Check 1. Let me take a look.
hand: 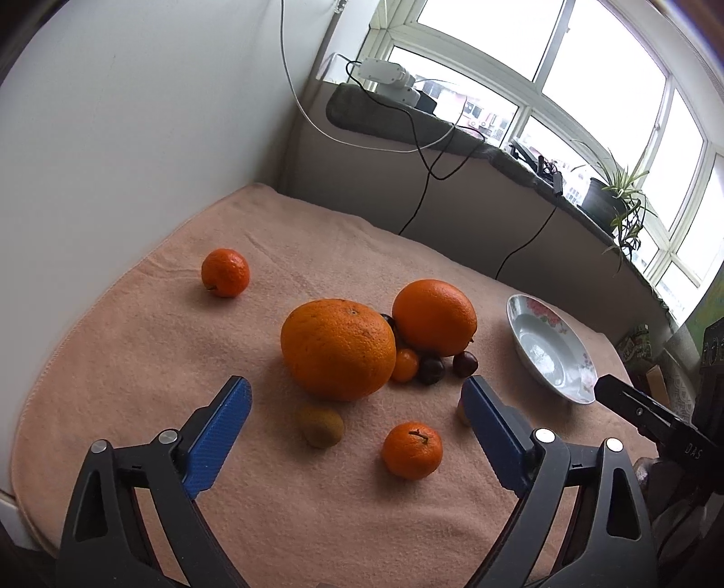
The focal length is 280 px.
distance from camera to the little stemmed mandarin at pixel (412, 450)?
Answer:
Approximately 5.4 in
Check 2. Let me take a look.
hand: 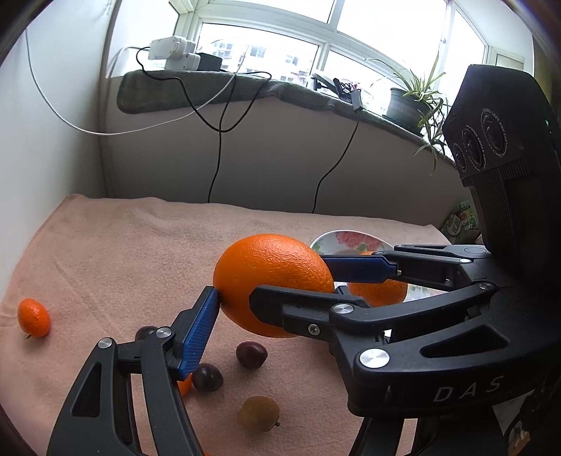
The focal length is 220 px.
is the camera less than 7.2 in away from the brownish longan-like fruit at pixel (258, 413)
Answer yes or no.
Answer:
Yes
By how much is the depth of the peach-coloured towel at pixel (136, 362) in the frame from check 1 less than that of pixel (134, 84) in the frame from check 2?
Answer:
4.8 in
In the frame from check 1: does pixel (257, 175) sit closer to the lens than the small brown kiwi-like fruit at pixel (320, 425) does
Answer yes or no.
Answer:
No
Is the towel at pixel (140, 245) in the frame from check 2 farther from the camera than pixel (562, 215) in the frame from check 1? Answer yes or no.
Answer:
No
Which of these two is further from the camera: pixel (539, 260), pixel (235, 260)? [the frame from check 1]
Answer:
Pixel (539, 260)
